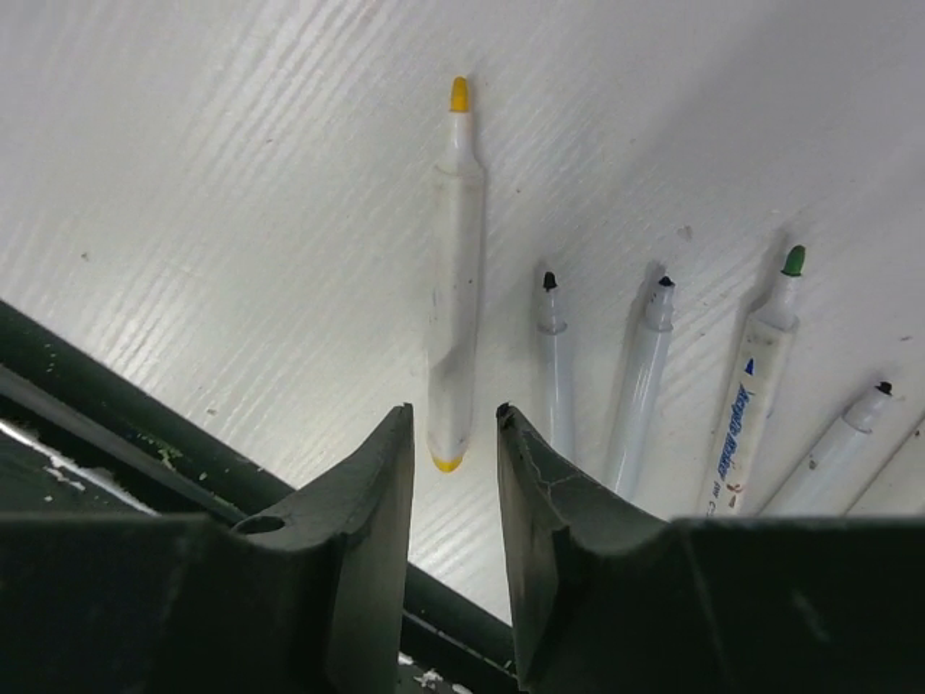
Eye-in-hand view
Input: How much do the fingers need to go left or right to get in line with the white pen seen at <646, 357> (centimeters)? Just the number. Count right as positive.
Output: +5.3
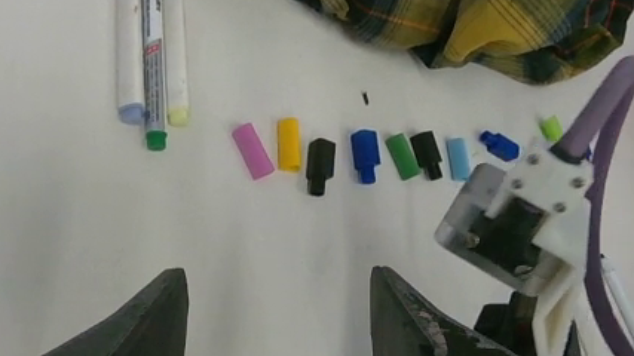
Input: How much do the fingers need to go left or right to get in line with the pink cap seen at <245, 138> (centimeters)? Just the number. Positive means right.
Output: -1.9
